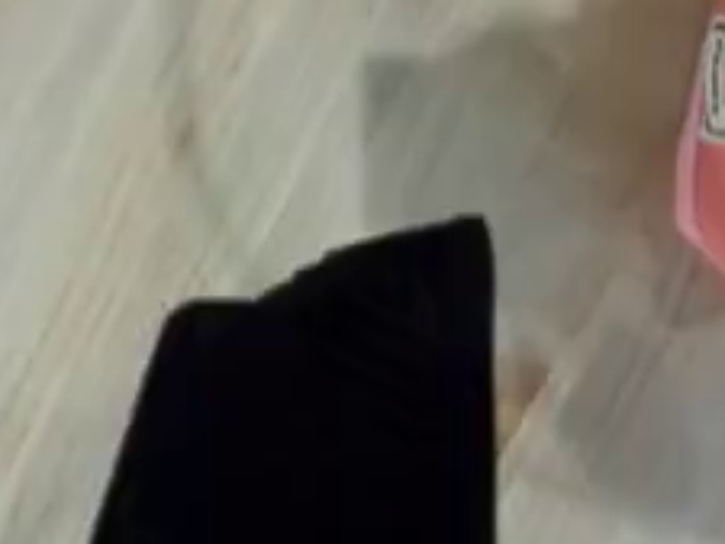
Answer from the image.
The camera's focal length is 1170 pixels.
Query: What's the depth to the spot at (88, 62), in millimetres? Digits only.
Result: 399
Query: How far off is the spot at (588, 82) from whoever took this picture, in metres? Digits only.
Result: 0.374
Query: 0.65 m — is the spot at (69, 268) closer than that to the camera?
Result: yes
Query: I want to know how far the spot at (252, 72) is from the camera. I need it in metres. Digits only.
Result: 0.390
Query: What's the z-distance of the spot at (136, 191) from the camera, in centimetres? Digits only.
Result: 40.5
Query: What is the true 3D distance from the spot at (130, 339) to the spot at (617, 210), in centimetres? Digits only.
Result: 17.2
